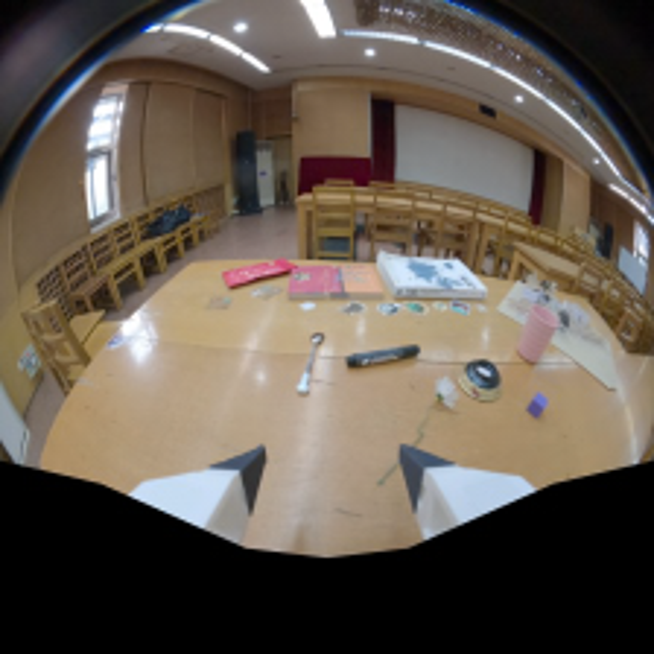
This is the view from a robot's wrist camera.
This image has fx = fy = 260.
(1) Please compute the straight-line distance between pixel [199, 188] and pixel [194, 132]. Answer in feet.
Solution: 4.0
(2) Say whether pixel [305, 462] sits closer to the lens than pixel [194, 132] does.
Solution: Yes
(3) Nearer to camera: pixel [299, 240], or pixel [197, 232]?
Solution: pixel [299, 240]
